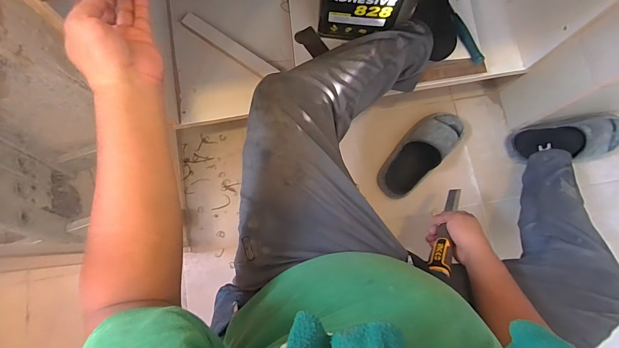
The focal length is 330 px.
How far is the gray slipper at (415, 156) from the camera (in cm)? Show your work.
Edge pixels: (455, 114), (383, 192)
Actual size across the line of sight ≈ 27.6 cm
Apparent size = √((455 - 383)² + (192 - 114)²) = 106 px
Distance from the camera = focal length · actual size / apparent size = 330 · 27.6 / 106 = 85.9 cm
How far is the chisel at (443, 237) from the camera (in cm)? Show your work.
Edge pixels: (451, 189), (441, 272)
Actual size across the line of sight ≈ 16.2 cm
Apparent size = √((451 - 441)² + (272 - 189)²) = 84 px
Distance from the camera = focal length · actual size / apparent size = 330 · 16.2 / 84 = 63.6 cm
